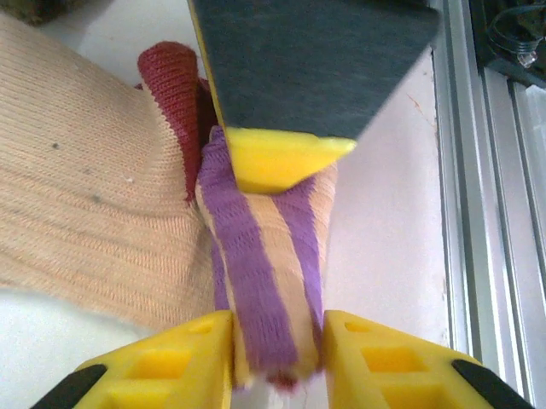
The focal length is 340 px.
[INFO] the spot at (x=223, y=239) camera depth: 99 millimeters.
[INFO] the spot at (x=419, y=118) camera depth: 190 millimeters.
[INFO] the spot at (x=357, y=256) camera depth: 146 millimeters.
